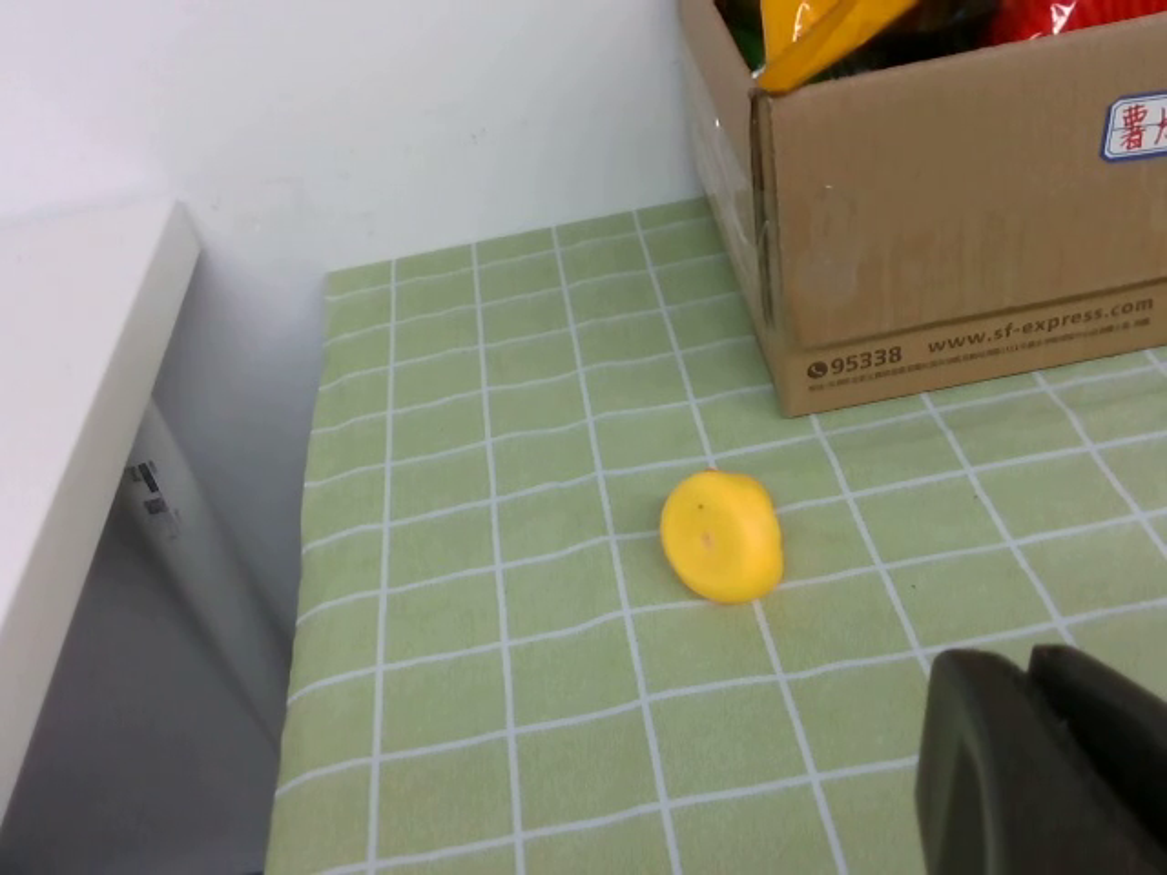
**Question:** What gripper opening do I need for the duck toy?
1. 0.029 m
2. 0.048 m
**Answer:** 2. 0.048 m

